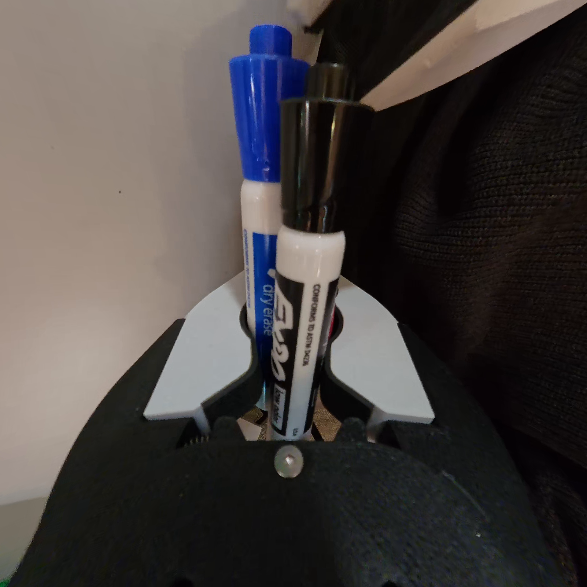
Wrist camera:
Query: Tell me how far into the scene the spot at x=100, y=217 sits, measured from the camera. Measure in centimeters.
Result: Depth: 12.6 centimetres.
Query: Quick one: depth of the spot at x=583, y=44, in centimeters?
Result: 14.4 centimetres, roughly.
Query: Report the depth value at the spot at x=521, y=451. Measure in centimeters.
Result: Somewhere near 20.6 centimetres.
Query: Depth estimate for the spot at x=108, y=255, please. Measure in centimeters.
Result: Maybe 13.3 centimetres.
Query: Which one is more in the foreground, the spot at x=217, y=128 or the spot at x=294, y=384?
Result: Going with the spot at x=294, y=384.
